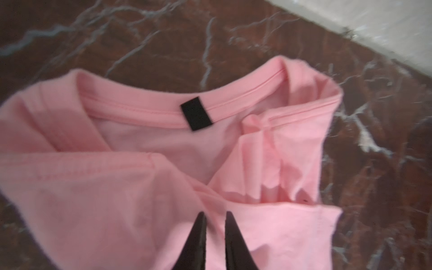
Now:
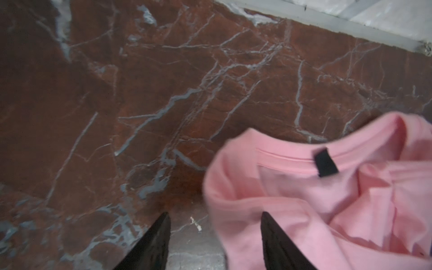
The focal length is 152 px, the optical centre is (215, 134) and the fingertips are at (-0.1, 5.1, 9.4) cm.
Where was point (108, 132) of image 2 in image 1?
out of view
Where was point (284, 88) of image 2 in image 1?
[189, 44]
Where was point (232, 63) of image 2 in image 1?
[122, 5]
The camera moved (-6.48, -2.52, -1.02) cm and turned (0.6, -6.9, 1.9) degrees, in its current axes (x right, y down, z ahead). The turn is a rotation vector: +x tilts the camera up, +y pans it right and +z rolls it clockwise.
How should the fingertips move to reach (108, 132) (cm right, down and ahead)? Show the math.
Match in image 1: out of view, so can't triangulate
Depth by eye ≈ 10.0 cm
Right of the camera = (x − centre x) × depth / focal length = (108 − 215) × 10.0 / 152 = -7.0 cm
Down from the camera = (y − centre y) × depth / focal length = (132 − 134) × 10.0 / 152 = -0.1 cm
From the fingertips = (right, down, depth) − fingertips = (-7.0, -0.1, 10.0) − (-0.1, 5.1, 9.4) = (-6.9, -5.2, 0.6) cm
Is that point where the fingertips would close? no
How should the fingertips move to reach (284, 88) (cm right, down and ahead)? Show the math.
Match in image 1: (189, 44)
Lens distortion: small
With the camera's turn undone = (189, 44) rotated by (-0.6, 6.9, -1.9) degrees = (205, 48)
Shift in x = 205 − 284 = -79 px
Pixels from centre = 205 − 215 = -10 px
Depth = (focal length × move right − pixels from centre × move ahead) / shift = (152 × (-6.48) − (-10) × (-1.02)) / (-79) = (-984.96 − 10.2) / (-79) = -995.16 / (-79) = 12.6 cm
Right of the camera ≈ 5.8 cm
Down from the camera ≈ -3.6 cm
From the fingertips = (right, down, depth) − fingertips = (5.8, -3.6, 12.6) − (-0.1, 5.1, 9.4) = (5.9, -8.7, 3.2) cm
Is that point where the fingertips would close? no
